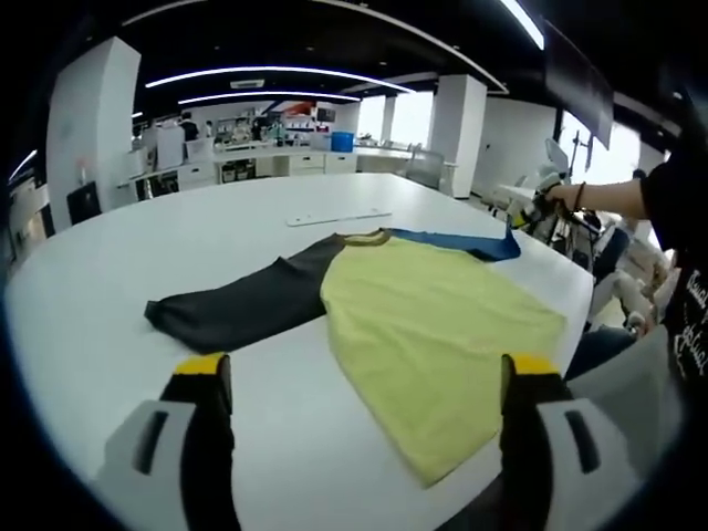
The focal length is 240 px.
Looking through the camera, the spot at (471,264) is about 45 centimeters away.
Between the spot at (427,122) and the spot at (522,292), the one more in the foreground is the spot at (522,292).
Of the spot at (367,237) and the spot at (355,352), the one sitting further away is the spot at (367,237).
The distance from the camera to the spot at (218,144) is 397 centimeters.
